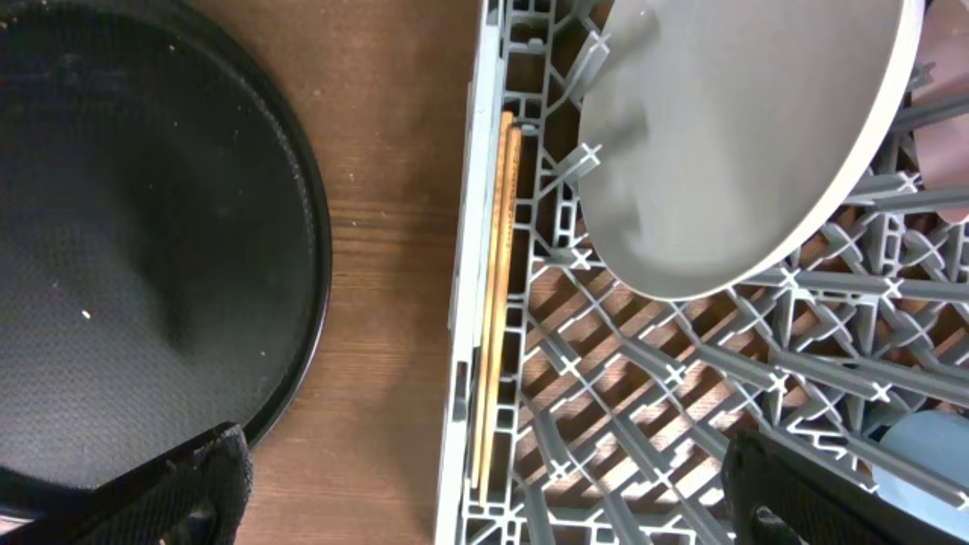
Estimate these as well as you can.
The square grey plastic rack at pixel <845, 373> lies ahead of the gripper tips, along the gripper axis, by 6 inches.
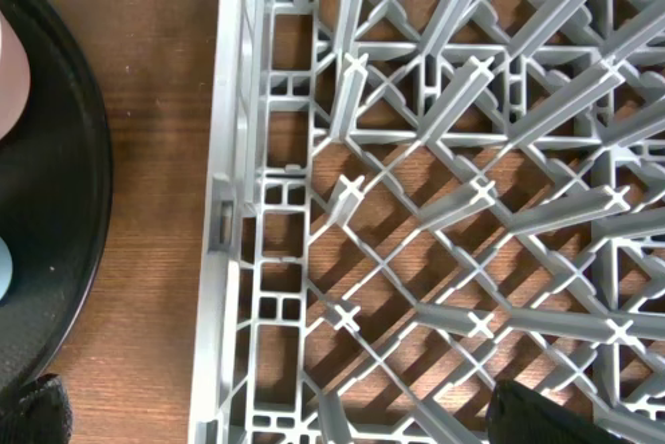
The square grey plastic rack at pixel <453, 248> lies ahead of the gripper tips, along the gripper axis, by 6 inches.
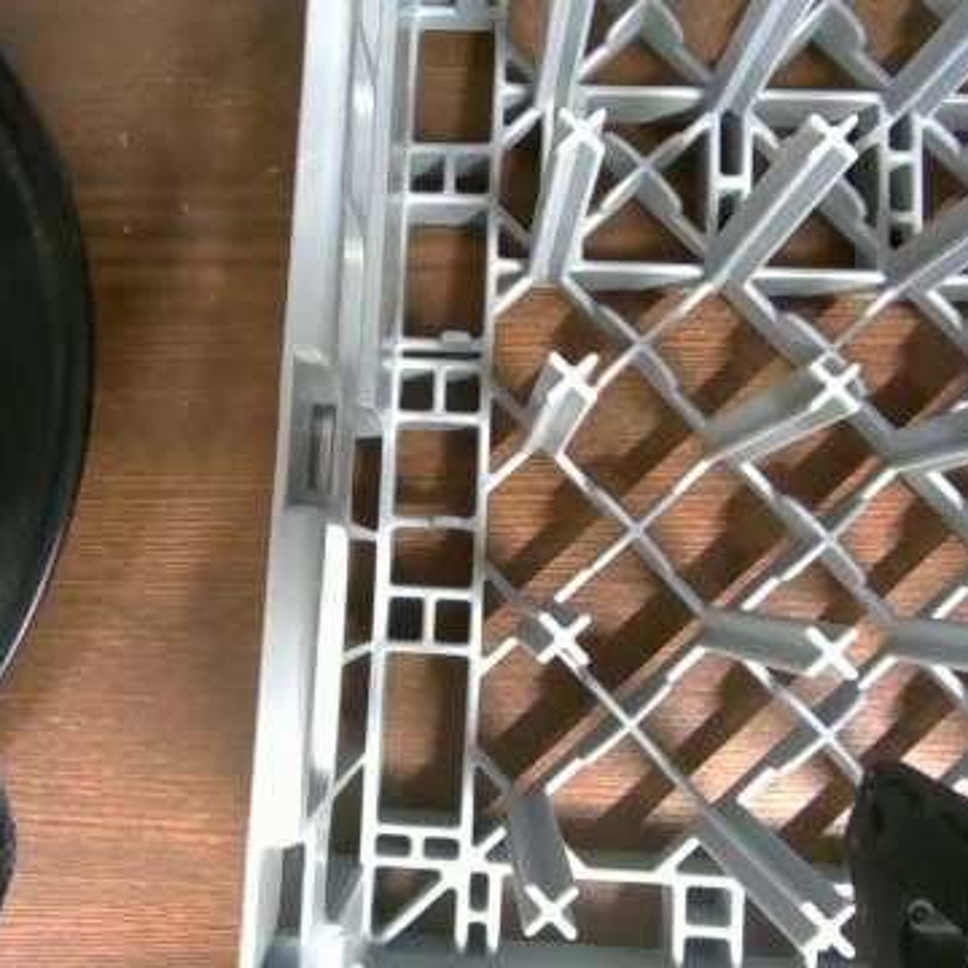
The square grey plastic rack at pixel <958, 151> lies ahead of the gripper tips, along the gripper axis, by 8 inches.
